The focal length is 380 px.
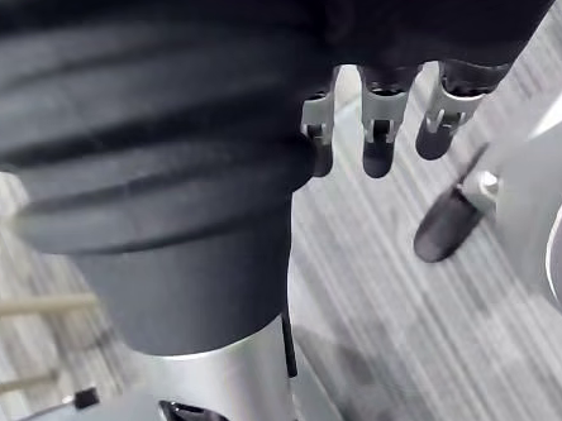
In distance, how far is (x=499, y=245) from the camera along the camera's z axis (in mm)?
532

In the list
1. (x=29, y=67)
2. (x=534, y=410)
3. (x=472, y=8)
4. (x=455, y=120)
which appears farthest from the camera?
(x=534, y=410)

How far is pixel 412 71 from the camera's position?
0.124 meters

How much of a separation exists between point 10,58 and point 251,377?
0.170 ft

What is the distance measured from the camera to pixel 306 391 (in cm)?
55.6

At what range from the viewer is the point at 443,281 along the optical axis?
56.1cm

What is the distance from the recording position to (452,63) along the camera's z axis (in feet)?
0.342

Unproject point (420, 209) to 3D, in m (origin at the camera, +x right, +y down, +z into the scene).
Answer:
(0.218, -0.003, 0.585)

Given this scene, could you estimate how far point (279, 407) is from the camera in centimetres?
6.7

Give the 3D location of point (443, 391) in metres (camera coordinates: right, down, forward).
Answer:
(0.251, 0.279, 0.547)

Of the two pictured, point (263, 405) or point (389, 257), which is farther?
point (389, 257)

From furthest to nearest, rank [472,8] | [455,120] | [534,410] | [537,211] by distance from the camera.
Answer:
[534,410]
[537,211]
[455,120]
[472,8]

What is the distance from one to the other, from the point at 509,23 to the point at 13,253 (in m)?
1.091

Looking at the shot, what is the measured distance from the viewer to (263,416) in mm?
64

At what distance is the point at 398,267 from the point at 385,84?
1.645 feet

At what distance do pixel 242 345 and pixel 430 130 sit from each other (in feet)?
0.435

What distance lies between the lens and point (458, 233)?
541 millimetres

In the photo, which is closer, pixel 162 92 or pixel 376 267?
pixel 162 92

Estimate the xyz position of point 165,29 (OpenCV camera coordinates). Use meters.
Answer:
(-0.013, -0.020, 0.046)

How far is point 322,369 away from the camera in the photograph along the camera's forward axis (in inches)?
24.76

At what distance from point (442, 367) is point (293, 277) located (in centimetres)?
28.6

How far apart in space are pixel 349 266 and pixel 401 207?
127 mm
